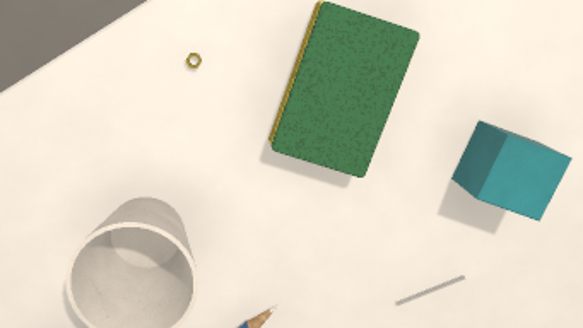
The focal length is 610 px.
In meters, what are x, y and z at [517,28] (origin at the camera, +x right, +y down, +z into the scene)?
(0.152, -0.093, 0.431)

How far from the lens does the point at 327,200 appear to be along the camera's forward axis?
1.479 feet

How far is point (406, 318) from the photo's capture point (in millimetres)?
486

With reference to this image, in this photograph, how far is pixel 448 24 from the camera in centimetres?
42.5

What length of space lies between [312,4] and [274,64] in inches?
1.86

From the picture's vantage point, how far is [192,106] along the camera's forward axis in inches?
16.49

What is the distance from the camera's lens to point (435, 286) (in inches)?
18.94

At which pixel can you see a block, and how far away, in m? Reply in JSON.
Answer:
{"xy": [510, 169], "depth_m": 0.410}

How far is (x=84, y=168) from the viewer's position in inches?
16.60

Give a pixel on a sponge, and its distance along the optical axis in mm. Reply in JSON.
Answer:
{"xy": [342, 87], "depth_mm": 400}

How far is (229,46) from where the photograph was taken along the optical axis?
1.346ft

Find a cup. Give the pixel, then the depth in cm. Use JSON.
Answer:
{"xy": [134, 274], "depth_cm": 43.5}

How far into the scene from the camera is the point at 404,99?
436 mm

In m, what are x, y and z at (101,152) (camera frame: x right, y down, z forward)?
(-0.135, -0.008, 0.420)
